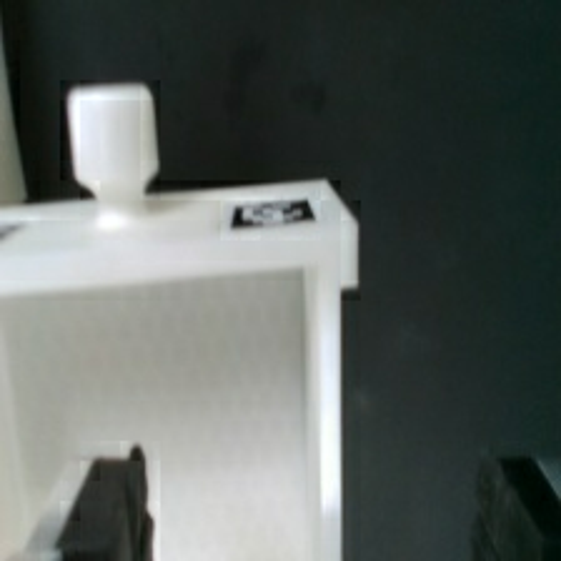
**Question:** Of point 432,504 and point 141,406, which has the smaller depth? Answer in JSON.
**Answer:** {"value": "point 141,406"}

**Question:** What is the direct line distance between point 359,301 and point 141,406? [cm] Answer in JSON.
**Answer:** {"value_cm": 10.1}

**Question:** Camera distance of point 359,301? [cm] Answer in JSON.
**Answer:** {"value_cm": 18.8}

